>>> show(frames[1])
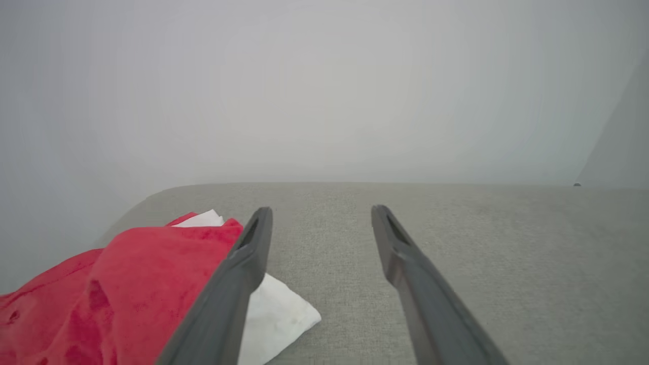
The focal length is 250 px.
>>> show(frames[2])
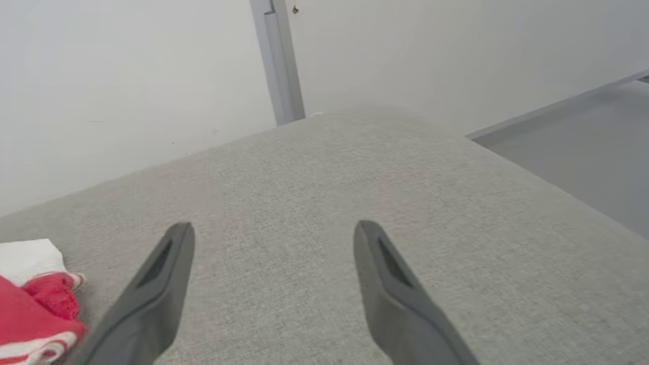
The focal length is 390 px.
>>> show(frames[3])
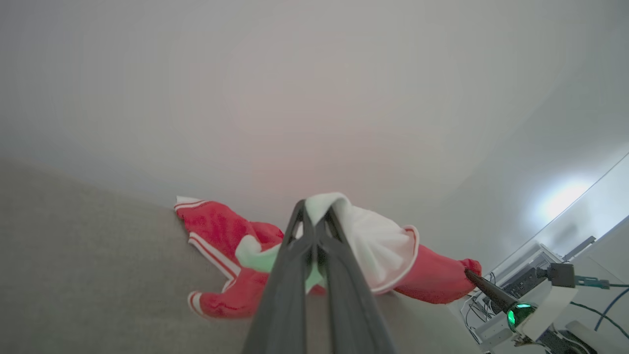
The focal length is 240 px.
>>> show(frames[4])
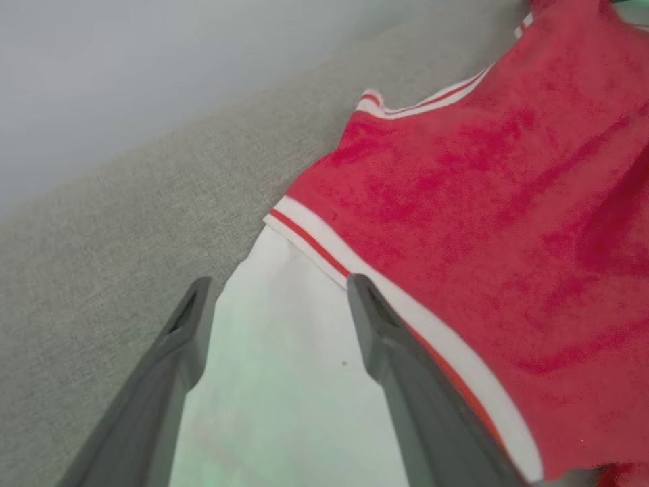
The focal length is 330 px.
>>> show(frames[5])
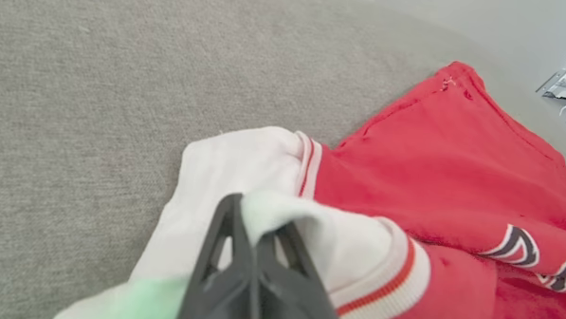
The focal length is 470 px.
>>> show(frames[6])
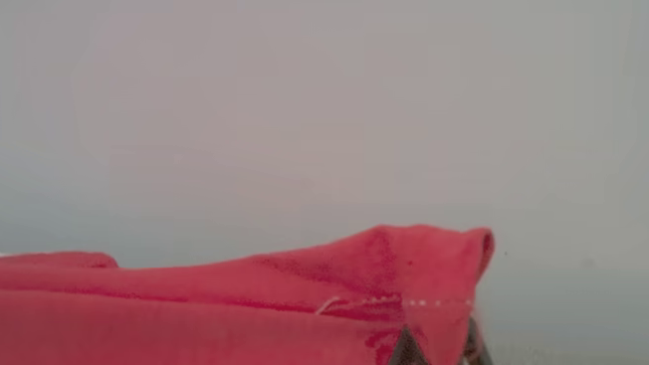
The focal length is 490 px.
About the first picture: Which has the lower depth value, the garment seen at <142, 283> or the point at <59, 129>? Looks like the garment seen at <142, 283>.
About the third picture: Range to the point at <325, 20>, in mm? I'd say 334 millimeters.
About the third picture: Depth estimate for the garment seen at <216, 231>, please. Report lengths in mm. 289 millimeters.
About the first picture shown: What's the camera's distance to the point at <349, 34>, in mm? About 481 millimeters.
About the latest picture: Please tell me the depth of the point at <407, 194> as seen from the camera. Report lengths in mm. Around 352 millimeters.
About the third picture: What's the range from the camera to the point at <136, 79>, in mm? 310 millimeters or so.
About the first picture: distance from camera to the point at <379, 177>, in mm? 632 millimeters from the camera.
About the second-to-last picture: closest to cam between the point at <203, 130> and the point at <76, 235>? I'd say the point at <76, 235>.
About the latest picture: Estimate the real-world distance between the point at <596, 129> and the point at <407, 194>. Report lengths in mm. I'd say 135 millimeters.
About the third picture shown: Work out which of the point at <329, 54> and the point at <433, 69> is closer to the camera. The point at <329, 54>.
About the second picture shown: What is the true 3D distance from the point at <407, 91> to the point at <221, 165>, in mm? Straight line: 521 millimeters.
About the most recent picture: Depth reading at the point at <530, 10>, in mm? 267 millimeters.
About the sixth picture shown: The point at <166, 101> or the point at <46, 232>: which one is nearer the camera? The nearer one is the point at <166, 101>.
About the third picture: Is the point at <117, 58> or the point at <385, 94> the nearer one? It's the point at <117, 58>.
